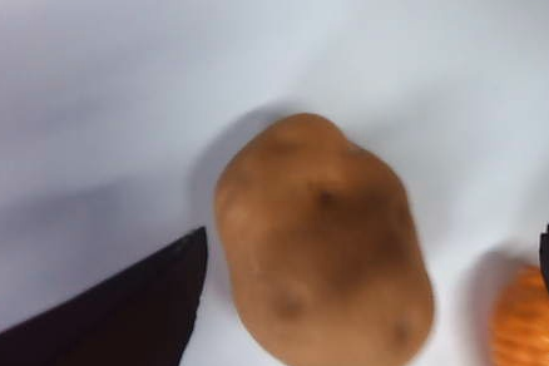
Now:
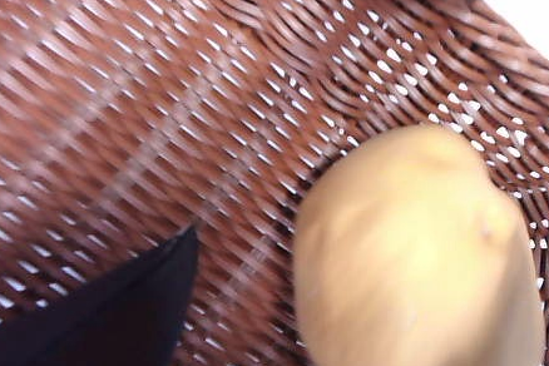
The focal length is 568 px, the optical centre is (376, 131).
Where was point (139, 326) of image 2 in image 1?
on the gripper
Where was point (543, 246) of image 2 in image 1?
on the gripper
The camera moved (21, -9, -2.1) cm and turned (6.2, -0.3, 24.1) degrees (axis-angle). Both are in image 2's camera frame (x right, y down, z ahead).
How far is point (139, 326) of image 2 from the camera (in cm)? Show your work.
In image 1: it moves with the camera, so can't triangulate
Depth by eye ≈ 9.7 cm
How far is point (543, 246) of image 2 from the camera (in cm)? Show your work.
In image 1: it moves with the camera, so can't triangulate
Depth by eye ≈ 12.1 cm
